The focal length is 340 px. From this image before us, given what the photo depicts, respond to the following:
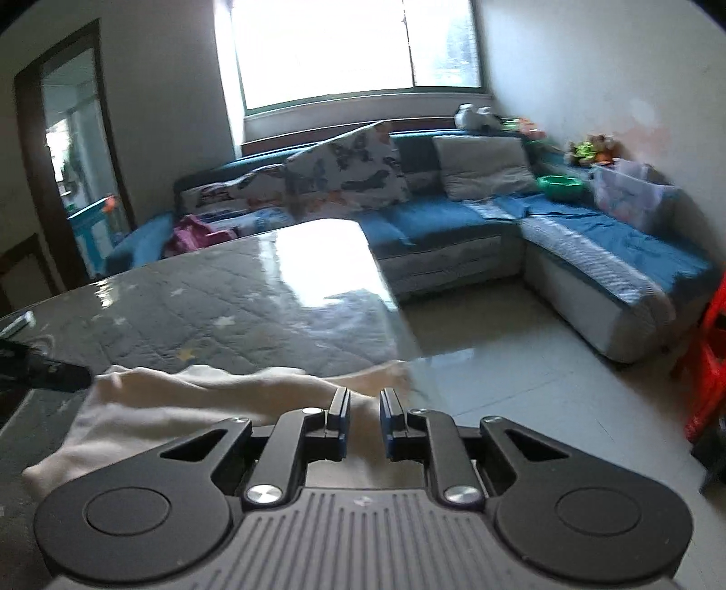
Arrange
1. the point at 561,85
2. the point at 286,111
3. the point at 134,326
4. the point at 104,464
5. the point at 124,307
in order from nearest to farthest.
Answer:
1. the point at 104,464
2. the point at 134,326
3. the point at 124,307
4. the point at 561,85
5. the point at 286,111

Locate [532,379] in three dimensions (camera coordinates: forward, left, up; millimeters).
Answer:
(1064, -591, -232)

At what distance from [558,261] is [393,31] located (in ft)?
7.663

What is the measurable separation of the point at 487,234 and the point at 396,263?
440mm

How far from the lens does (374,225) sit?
152.3cm

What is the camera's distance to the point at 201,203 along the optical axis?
5.339ft

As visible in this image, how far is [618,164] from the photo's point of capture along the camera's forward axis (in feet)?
3.828

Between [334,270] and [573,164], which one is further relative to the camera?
[573,164]

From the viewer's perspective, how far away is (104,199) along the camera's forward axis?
270.6 cm

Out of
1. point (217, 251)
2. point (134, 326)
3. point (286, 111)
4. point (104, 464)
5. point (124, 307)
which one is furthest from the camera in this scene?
point (286, 111)

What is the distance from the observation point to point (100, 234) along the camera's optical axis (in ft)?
8.469

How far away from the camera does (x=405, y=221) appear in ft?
4.981

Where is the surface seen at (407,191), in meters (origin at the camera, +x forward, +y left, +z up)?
(1.804, -0.242, 0.690)

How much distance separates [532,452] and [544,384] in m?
1.152

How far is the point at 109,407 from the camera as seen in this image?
0.204 metres

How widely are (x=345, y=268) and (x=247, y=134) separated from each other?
2.392m

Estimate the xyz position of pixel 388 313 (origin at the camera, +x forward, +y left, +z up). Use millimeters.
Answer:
(314, -22, 0)

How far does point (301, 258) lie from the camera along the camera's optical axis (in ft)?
1.477

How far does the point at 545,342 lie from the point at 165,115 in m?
2.354

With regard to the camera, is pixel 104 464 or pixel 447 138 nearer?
pixel 104 464

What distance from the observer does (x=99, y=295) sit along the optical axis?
1.546 ft

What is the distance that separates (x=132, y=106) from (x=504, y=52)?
2731 mm

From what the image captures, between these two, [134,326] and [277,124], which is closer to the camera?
[134,326]
